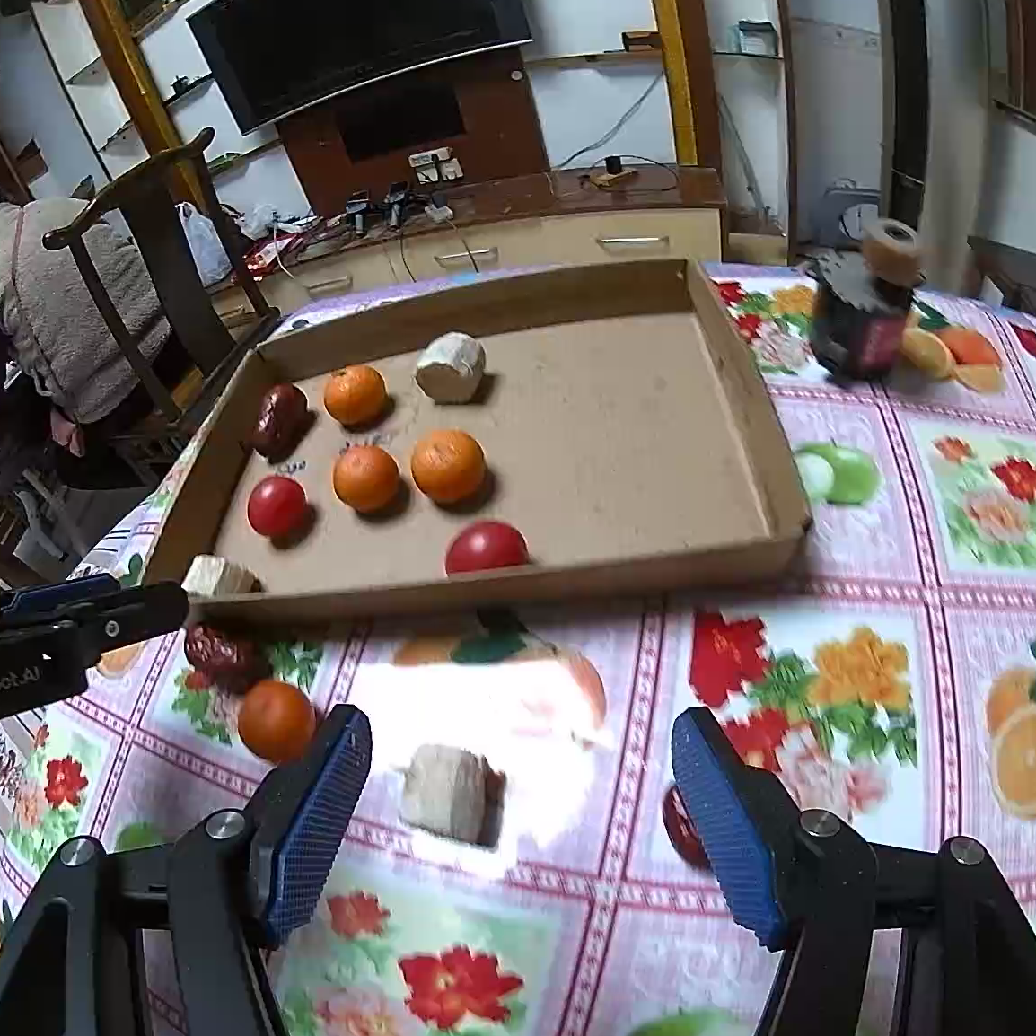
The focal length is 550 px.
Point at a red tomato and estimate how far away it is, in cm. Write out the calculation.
Location: (486, 546)
Endpoints: (447, 550), (523, 539)
Apparent size = √((523 - 447)² + (550 - 539)²) = 77 px
Physical size ≈ 3.0 cm
Depth = focal length × physical size / apparent size = 550 × 3.0 / 77 = 21.4 cm
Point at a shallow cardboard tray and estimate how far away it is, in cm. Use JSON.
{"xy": [626, 420], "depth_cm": 26.4}
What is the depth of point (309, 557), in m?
0.261
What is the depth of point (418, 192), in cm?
180.4
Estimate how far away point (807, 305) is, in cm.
28.9
